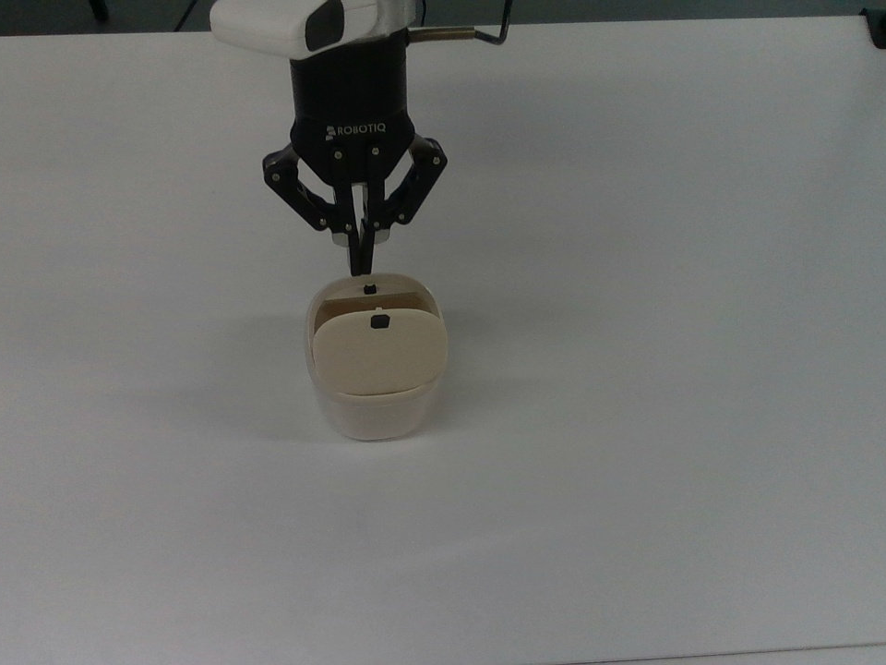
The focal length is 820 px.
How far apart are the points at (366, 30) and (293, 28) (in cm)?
5.7
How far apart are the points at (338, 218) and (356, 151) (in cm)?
5.1
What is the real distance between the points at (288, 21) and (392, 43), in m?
0.093
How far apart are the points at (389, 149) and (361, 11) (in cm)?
10.9
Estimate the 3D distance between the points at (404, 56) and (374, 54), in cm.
3.2
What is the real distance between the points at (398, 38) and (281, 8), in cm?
10.0
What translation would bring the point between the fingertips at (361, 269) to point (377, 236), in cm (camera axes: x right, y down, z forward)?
1.2, -2.2, -2.1
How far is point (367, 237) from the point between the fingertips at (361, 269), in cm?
3.5
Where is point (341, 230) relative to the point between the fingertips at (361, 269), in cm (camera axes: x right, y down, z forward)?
-1.3, -2.5, -3.6
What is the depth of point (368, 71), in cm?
49.9
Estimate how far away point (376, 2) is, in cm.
46.8
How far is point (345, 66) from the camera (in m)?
0.494
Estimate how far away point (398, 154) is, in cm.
56.0
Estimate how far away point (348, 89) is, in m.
0.502
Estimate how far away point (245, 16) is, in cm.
44.5
